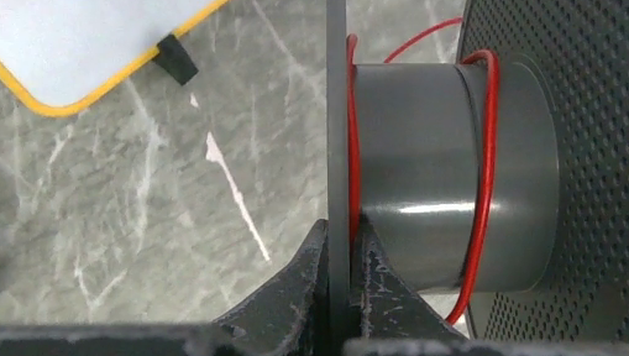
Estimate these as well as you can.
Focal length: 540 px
- Looking at this photo, what's the depth of the point at x=456, y=235? Measure in m. Answer in a sentence.
- From the lens, the point at x=456, y=235 is about 0.150 m away.
- Looking at this photo, what's the depth of the point at x=62, y=331? Measure in m. Answer in a sentence.
- From the lens, the point at x=62, y=331 is about 0.037 m away.
- Looking at this photo, what's the depth of the point at x=422, y=118? Measure in m. Answer in a sentence.
- From the lens, the point at x=422, y=118 is about 0.144 m away.
